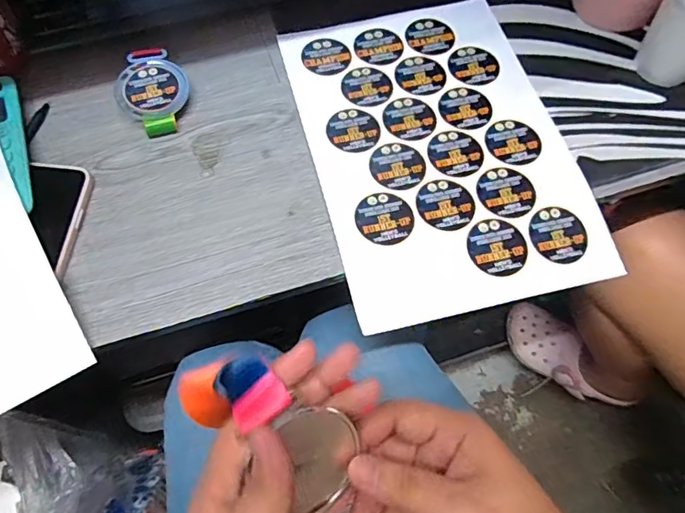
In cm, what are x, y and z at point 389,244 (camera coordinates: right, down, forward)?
(3.5, -1.0, 40.9)

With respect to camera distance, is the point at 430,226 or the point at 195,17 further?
the point at 195,17

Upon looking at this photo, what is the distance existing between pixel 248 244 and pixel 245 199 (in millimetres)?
41

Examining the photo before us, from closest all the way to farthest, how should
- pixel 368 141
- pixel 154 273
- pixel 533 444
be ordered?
pixel 154 273, pixel 368 141, pixel 533 444

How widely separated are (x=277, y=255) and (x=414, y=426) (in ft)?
0.585

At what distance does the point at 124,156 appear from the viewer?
43.5cm

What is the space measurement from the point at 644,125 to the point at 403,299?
0.267 m

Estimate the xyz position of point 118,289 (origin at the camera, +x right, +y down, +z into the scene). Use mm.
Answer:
(-172, 25, 385)

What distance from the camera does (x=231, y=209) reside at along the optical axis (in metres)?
0.422

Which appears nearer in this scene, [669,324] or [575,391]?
[669,324]

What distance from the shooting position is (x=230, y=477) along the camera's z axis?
231mm

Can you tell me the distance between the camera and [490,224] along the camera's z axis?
42.1 cm

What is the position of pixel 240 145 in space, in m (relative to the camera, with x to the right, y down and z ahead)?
(-0.090, -0.098, 0.445)

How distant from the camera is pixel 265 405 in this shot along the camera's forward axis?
0.227 meters

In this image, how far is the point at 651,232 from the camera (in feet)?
1.988

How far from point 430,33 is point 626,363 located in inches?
19.48

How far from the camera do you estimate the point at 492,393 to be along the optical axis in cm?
106.2

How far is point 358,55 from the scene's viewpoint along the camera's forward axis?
1.604 ft

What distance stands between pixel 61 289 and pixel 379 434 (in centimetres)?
24.8

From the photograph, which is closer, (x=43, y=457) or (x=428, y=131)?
(x=428, y=131)

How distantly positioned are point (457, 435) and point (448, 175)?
0.749 feet

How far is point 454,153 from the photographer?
447 millimetres

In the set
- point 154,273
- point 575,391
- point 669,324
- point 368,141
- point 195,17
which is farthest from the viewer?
point 575,391
